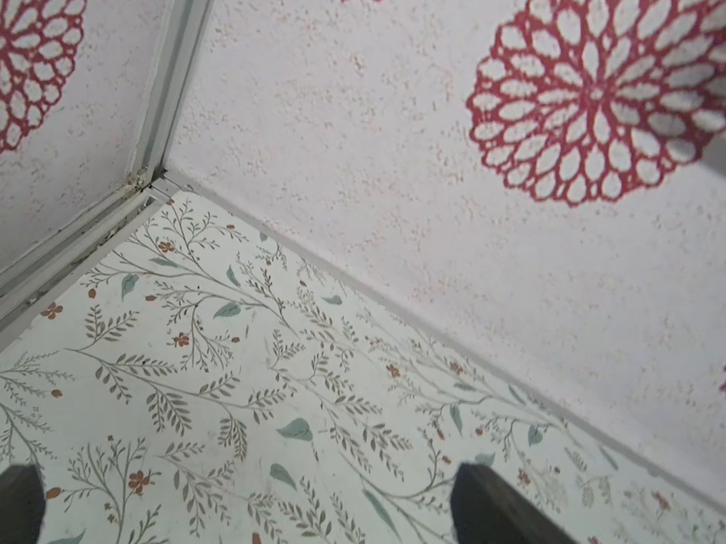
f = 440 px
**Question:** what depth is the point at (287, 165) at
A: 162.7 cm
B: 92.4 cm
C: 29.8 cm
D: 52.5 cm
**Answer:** D: 52.5 cm

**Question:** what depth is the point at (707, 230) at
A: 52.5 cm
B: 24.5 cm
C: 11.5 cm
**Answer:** A: 52.5 cm

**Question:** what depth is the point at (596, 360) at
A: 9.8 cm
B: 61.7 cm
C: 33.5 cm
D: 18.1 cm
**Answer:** B: 61.7 cm

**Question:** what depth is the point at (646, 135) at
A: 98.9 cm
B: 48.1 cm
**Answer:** B: 48.1 cm

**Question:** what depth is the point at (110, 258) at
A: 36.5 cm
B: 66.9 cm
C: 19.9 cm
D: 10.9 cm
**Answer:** A: 36.5 cm

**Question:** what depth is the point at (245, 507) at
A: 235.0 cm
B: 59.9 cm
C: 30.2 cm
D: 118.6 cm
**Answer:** C: 30.2 cm

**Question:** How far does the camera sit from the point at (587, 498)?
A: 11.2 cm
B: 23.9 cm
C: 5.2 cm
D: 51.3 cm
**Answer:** D: 51.3 cm

